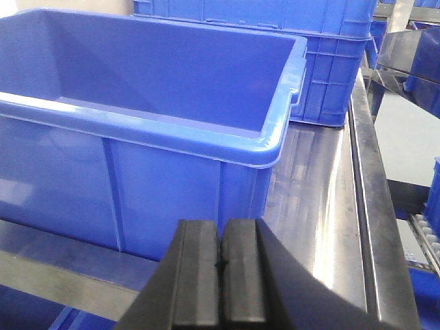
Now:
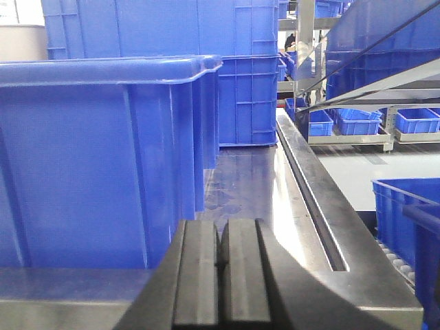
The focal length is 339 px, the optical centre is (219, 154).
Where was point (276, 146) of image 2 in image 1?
[342, 129]
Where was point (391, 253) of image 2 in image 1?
[432, 234]
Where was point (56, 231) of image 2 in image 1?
[147, 233]
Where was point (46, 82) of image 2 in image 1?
[155, 144]
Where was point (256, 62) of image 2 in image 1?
[342, 43]
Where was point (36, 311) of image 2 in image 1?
[132, 296]
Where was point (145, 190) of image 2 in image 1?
[221, 225]
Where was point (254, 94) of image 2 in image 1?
[332, 75]
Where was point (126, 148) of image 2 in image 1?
[211, 195]
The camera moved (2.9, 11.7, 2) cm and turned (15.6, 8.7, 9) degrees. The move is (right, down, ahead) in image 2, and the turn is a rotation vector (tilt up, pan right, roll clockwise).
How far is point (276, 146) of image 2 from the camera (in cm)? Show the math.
Same point in image 1: (342, 129)
Lens distortion: small
With the camera's turn undone = (342, 129) rotated by (-15.6, -8.7, -9) degrees = (289, 207)
Parallax in y = 207 − 146 = 61 px
Pixels from centre = 207 − 154 = 53 px
Depth = (focal length × move down − pixels from centre × move ahead) / parallax = (339 × 11.7 − 53 × 2) / 61 = (3966.3 − 106) / 61 = 3860.3 / 61 = 63.3 cm
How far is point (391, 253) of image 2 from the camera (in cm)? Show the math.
Same point in image 1: (432, 234)
Lens distortion: small
With the camera's turn undone = (432, 234) rotated by (-15.6, -8.7, -9) degrees = (398, 296)
Parallax in y = 296 − 253 = 43 px
Pixels from centre = 296 − 154 = 142 px
Depth = (focal length × move down − pixels from centre × move ahead) / parallax = (339 × 11.7 − 142 × 2) / 43 = (3966.3 − 284) / 43 = 3682.3 / 43 = 85.6 cm
